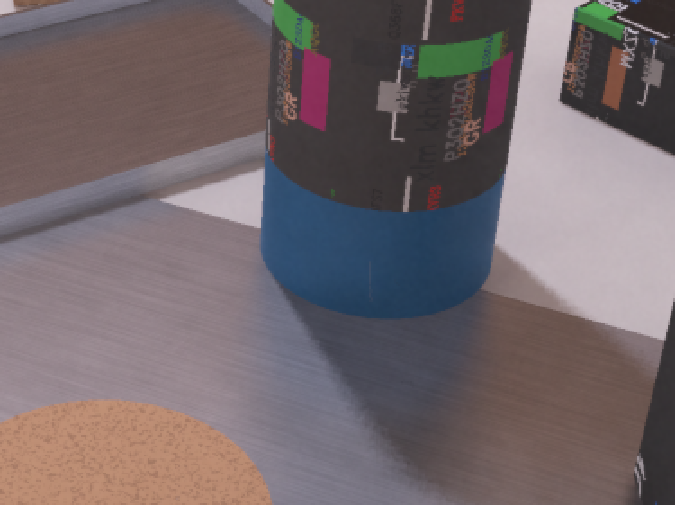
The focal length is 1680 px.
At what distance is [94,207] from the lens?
22.02 inches

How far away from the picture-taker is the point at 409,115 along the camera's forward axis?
1.574 feet

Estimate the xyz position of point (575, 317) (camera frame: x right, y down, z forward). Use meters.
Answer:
(0.074, 0.020, 0.530)

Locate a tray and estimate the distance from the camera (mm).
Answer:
(56, 105), 607 mm

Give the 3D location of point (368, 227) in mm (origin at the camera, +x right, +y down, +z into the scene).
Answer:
(9, -8, 503)

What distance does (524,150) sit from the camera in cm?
61.2

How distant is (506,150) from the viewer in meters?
0.515

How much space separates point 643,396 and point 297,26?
148 millimetres

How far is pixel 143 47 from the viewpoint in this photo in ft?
2.124

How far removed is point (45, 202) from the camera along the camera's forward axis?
1.791ft

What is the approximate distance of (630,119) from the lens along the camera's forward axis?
62.2 centimetres

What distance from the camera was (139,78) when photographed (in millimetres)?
628
